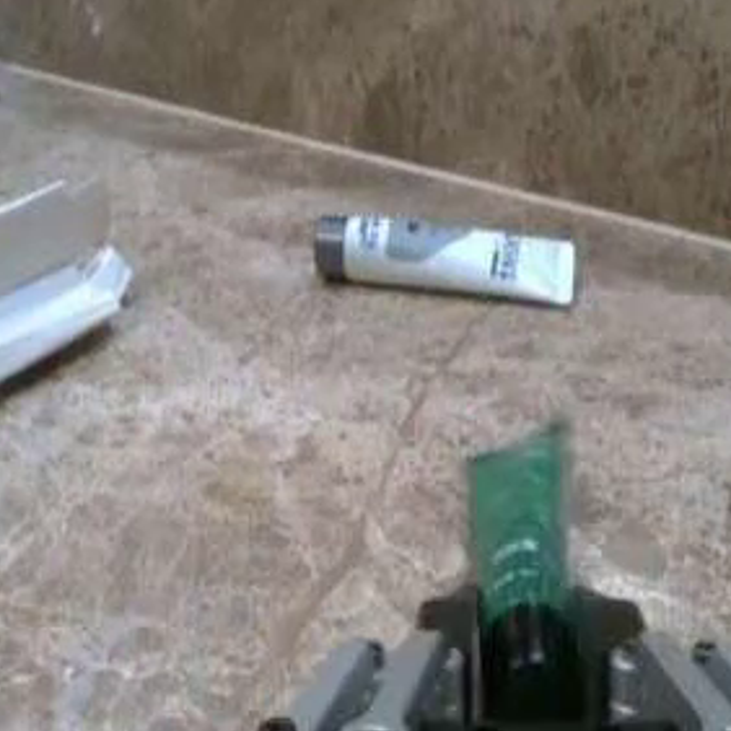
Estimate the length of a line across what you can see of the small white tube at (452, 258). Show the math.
True size ≈ 11.6 cm
Opposite edges: (314, 242), (574, 272)
Size in pixels = √((574 − 314)² + (272 − 242)²) = 262 px
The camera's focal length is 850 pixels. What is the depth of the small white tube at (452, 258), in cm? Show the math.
Distance from the camera = focal length × true size ÷ size in pixels = 850 × 11.6 ÷ 262 = 37.6 cm
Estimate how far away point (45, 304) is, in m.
0.331
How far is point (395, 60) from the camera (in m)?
0.467
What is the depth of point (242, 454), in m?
0.292
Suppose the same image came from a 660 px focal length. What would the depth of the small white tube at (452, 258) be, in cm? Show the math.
Distance from the camera = focal length × true size ÷ size in pixels = 660 × 11.6 ÷ 262 = 29.2 cm
